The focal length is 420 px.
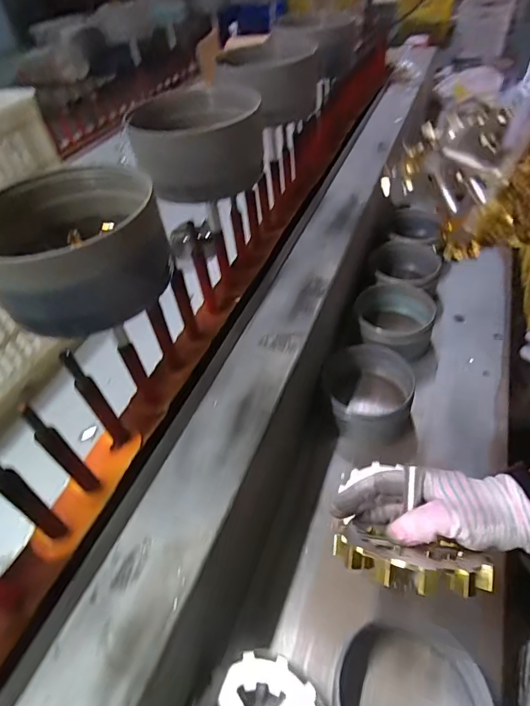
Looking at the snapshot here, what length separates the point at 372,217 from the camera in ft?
3.15

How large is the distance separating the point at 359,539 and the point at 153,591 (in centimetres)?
17.7

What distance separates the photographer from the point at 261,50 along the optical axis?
0.64 m

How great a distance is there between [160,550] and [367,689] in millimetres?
291

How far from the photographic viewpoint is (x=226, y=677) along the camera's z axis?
1.281 feet

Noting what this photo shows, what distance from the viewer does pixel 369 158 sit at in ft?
3.01

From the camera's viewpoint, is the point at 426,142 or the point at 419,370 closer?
the point at 426,142

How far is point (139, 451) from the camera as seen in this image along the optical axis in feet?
1.42

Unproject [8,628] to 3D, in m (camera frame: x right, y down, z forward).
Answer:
(-0.195, 0.209, 0.321)

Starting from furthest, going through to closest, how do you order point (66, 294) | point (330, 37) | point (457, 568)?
point (330, 37)
point (457, 568)
point (66, 294)

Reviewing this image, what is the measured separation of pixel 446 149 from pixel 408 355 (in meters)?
0.34

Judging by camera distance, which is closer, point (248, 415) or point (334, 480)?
point (248, 415)

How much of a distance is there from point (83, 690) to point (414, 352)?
62.4 centimetres

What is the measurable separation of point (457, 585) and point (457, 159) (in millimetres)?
433

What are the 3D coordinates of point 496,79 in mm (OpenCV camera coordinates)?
(888, -1049, 1621)

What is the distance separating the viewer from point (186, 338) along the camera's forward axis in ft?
1.69

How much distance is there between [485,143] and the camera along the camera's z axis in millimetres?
506

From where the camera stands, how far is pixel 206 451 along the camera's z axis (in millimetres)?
437

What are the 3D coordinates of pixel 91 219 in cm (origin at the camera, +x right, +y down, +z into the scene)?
(-15.4, -11.9, 37.6)

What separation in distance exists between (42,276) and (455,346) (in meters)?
0.69

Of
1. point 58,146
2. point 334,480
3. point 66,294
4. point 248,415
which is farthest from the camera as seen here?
point 58,146

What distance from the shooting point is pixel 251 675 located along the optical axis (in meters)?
0.39
